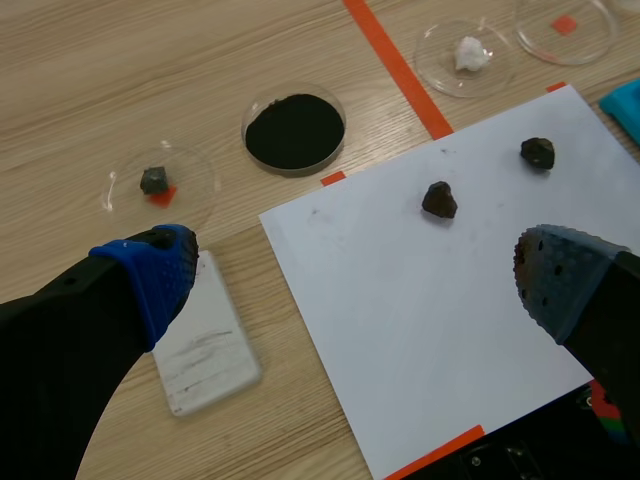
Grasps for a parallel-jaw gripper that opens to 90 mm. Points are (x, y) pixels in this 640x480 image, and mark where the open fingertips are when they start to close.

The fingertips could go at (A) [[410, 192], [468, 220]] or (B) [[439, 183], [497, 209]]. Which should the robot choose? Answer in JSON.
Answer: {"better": "A", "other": "slips"}

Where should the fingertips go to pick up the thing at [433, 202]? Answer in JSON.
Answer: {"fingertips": [[412, 191], [468, 219]]}

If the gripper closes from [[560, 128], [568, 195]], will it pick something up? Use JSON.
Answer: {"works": false, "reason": "misses"}

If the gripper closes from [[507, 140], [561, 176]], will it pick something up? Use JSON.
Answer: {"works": true}

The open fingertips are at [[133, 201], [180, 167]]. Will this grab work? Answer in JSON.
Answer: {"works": true}

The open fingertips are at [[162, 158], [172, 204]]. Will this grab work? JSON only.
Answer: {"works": true}

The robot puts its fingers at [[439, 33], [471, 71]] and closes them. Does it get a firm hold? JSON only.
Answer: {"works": false, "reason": "slips"}

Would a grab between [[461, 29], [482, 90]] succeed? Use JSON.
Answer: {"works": true}

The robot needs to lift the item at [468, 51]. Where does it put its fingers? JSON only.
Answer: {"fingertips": [[442, 51], [496, 67]]}

